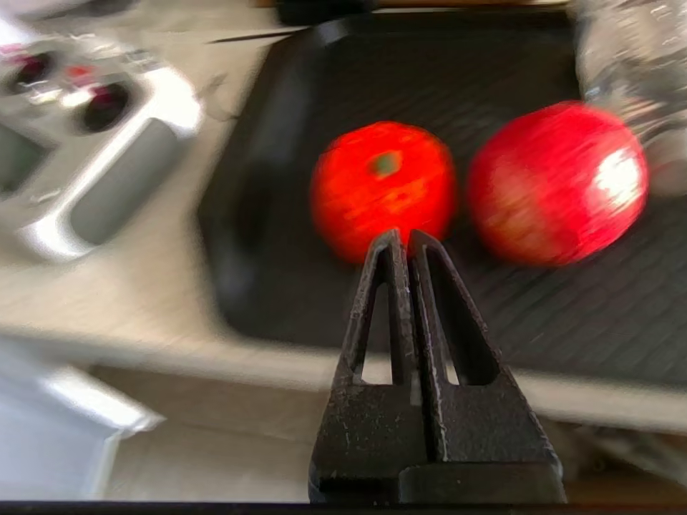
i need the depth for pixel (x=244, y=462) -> Roughly 1.054 m.
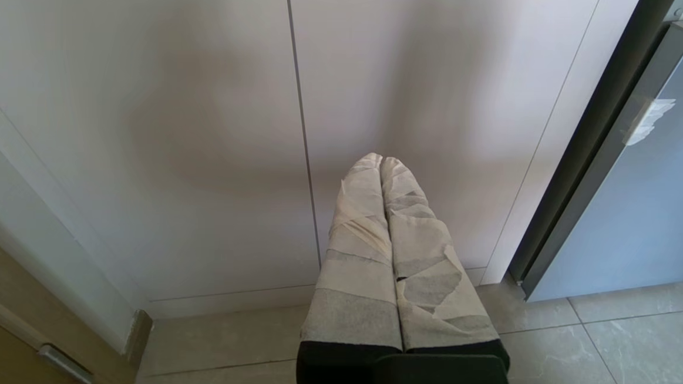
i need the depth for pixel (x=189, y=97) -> Roughly 0.598 m.
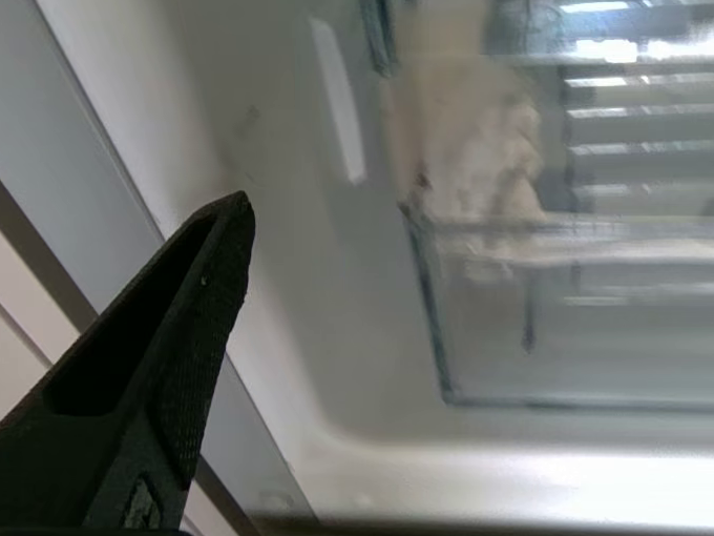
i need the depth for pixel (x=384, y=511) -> Roughly 0.243 m.
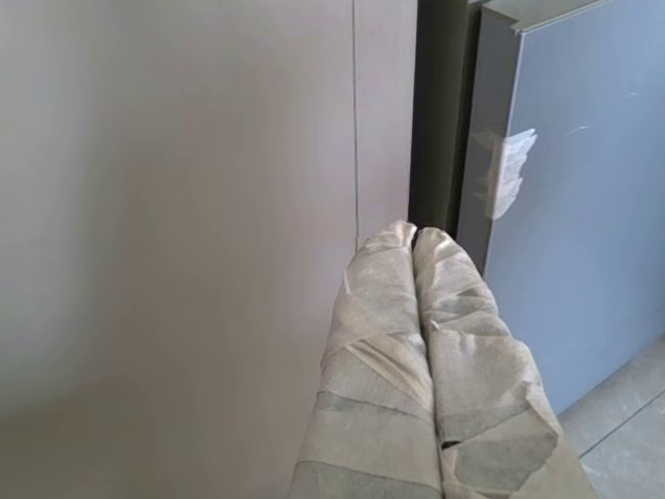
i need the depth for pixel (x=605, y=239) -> Roughly 0.854 m.
